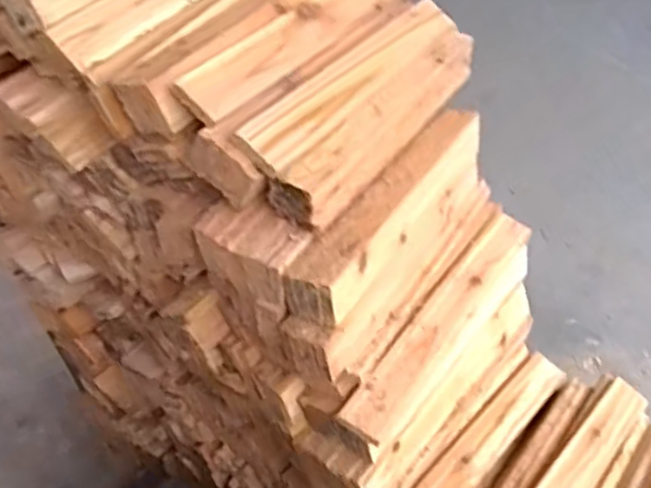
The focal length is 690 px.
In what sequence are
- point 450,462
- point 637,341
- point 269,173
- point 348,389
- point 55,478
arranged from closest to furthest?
point 269,173 < point 348,389 < point 450,462 < point 55,478 < point 637,341

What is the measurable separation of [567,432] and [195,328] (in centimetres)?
67.8

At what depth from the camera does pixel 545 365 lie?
1288 millimetres

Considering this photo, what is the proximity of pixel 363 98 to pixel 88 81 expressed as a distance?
1.238ft

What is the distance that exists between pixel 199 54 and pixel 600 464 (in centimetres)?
92.3

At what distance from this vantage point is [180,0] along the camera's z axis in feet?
3.553

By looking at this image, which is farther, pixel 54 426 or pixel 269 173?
pixel 54 426

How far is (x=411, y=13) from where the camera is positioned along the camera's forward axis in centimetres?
114.7

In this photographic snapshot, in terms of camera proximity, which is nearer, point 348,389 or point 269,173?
point 269,173

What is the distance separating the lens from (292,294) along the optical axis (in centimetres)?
93.0

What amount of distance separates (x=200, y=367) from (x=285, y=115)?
46.6 cm

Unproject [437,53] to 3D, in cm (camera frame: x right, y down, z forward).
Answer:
(18.1, -30.4, 113.7)

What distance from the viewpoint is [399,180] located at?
1.037m

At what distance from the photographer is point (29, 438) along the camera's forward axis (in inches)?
88.52

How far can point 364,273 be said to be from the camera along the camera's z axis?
95.7cm

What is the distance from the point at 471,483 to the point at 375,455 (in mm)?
238

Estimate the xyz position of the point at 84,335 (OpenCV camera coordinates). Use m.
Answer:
(-0.514, 0.198, 1.500)

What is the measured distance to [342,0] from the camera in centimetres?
110.1

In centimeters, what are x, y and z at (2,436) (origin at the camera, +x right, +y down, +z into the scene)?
(-104.8, 62.9, 226.1)

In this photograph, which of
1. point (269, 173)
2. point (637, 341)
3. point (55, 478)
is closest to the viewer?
point (269, 173)

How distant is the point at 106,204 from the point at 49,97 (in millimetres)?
170

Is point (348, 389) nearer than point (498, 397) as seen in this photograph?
Yes

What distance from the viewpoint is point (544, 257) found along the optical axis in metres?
2.770
